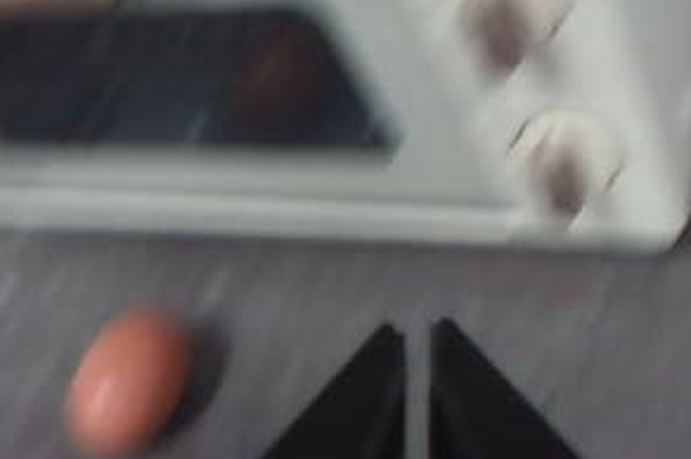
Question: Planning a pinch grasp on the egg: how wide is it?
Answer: 0.044 m

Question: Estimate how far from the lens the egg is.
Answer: 0.418 m

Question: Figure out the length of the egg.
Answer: 0.064 m

